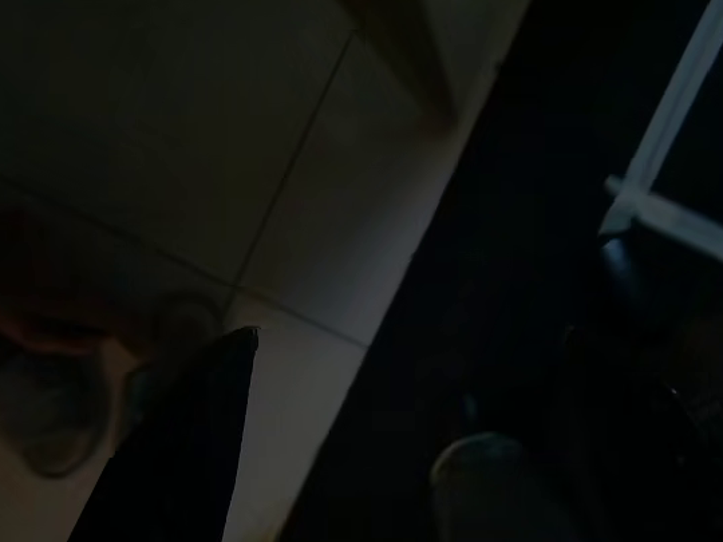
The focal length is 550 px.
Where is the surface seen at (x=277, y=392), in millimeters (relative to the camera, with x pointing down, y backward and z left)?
(138, -622, 94)

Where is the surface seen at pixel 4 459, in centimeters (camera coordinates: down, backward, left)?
(21.1, -61.7, 39.8)

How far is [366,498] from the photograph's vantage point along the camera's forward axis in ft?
2.023

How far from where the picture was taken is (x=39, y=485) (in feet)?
2.023

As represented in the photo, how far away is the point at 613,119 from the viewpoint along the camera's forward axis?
61.3 centimetres

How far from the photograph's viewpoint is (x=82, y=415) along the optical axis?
603 millimetres

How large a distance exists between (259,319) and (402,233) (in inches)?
7.45

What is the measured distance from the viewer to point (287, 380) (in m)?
0.622

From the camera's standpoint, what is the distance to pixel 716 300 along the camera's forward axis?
1.989 ft

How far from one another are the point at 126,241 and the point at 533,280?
466mm

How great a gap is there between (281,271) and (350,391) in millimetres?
157

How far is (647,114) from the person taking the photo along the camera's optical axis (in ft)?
2.008

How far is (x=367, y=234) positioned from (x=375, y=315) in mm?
91

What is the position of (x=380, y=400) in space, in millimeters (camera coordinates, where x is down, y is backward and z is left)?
(146, -618, -22)

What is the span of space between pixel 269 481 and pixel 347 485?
8.8cm

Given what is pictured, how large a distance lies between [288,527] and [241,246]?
322 millimetres

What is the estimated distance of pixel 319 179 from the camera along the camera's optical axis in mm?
625

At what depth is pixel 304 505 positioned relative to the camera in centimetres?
61.8
